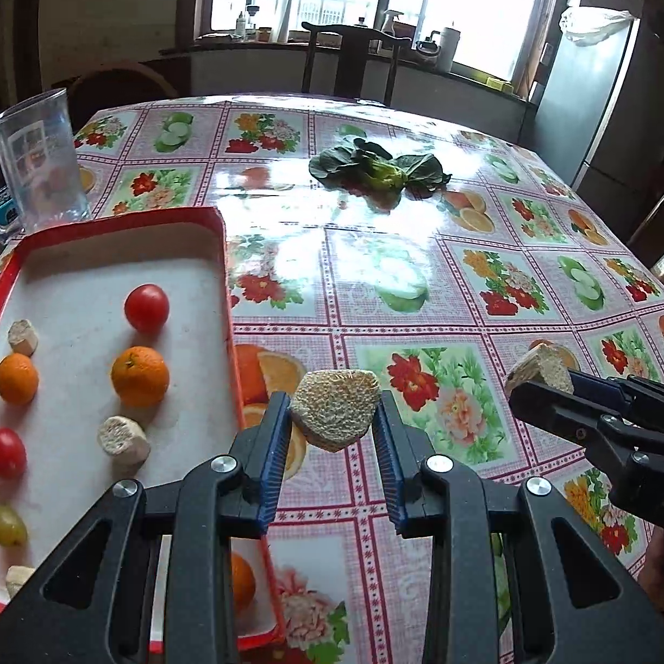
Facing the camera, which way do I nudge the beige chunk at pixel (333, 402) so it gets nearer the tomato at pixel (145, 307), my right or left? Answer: Right
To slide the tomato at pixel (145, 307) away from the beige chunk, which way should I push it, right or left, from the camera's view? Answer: Left
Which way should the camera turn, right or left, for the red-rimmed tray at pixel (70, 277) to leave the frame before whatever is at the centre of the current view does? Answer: Right
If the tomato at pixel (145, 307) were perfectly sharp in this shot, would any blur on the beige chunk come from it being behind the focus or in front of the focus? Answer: In front of the focus
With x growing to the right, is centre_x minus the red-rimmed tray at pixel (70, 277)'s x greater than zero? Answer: Yes
